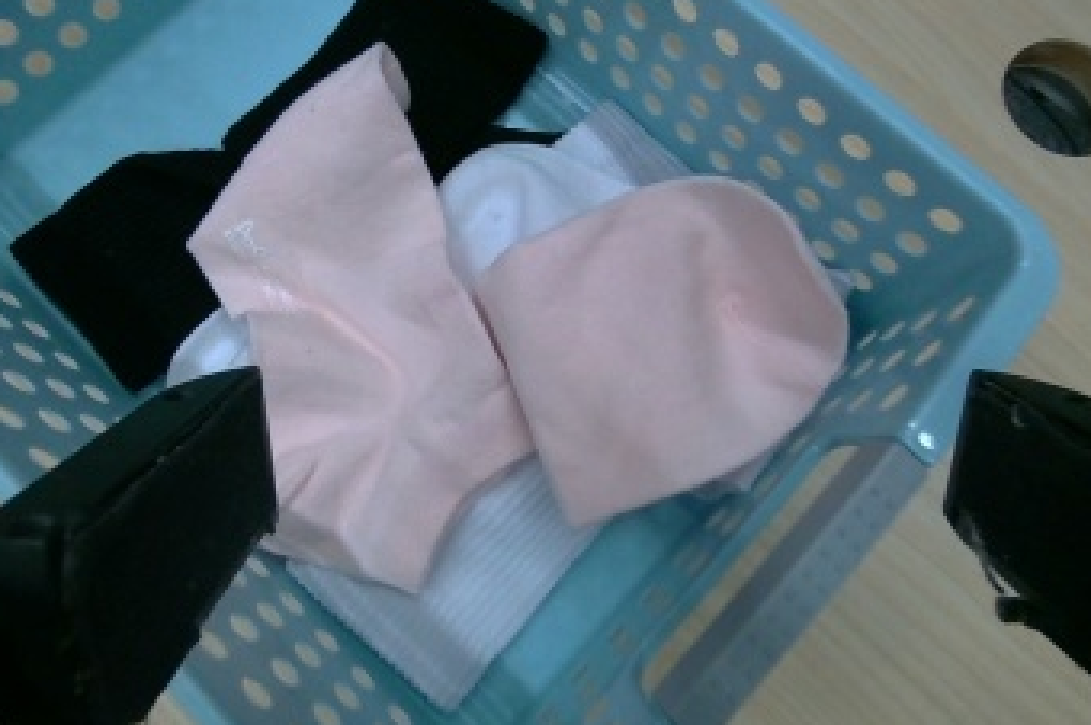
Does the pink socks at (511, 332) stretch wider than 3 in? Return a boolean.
true
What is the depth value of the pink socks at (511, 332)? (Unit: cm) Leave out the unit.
20.4
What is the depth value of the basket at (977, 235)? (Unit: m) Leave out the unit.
0.175
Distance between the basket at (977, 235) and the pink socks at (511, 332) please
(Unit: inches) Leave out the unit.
4.9
